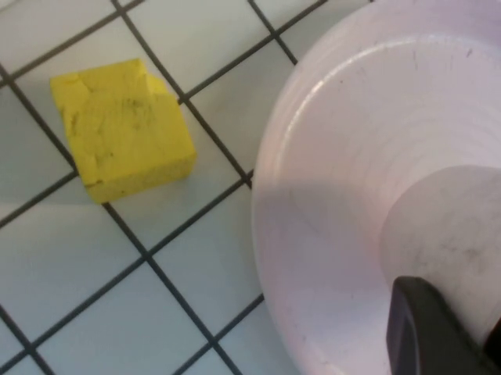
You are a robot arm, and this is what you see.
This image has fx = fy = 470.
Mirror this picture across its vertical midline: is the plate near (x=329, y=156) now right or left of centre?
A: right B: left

B

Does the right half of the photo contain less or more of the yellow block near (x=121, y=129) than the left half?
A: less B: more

A

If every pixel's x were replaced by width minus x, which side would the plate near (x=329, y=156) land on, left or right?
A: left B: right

A

